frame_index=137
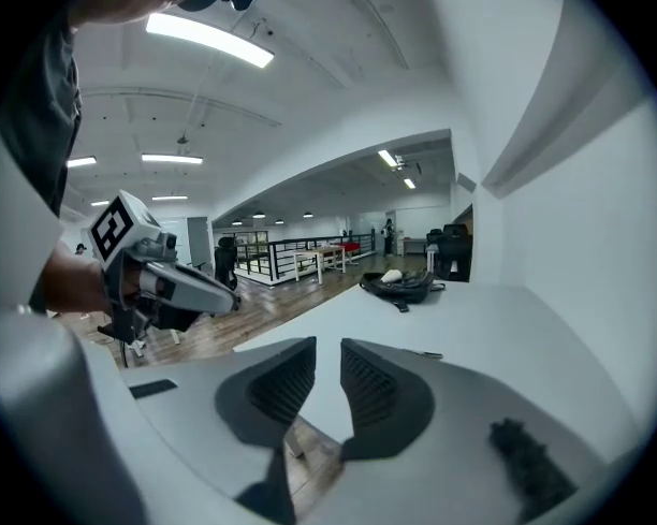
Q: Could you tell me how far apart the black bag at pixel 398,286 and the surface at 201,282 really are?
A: That's roughly 69 cm.
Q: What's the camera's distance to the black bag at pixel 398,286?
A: The camera is 67 cm from the black bag at pixel 398,286.
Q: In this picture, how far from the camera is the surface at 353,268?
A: Around 476 cm.
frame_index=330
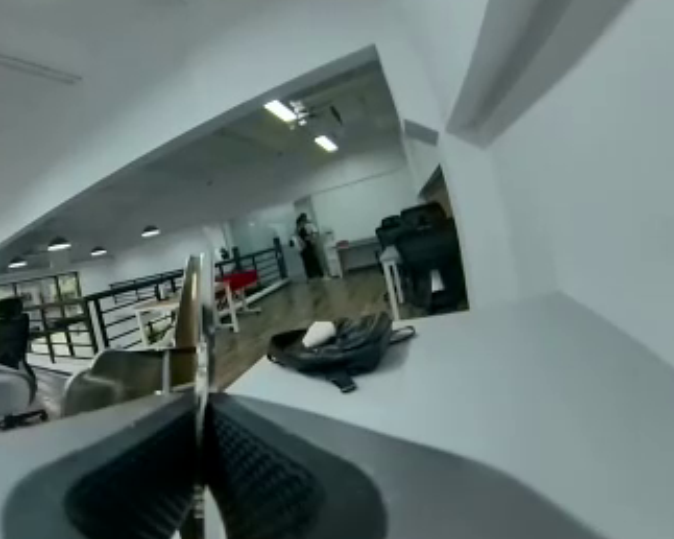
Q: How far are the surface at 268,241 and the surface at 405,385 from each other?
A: ~475 cm
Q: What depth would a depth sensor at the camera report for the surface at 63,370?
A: Looks like 287 cm.
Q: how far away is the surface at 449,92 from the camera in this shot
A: It's 126 cm away.
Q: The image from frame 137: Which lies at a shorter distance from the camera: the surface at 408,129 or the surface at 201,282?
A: The closer one is the surface at 201,282.
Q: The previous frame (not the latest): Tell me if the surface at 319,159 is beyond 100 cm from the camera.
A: yes
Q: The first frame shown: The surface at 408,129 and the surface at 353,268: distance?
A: approx 378 cm
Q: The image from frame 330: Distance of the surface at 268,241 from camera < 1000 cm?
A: yes
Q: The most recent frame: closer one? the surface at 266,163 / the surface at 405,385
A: It looks like the surface at 405,385 is nearer.
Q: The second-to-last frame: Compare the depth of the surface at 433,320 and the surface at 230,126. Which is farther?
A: That would be the surface at 230,126.
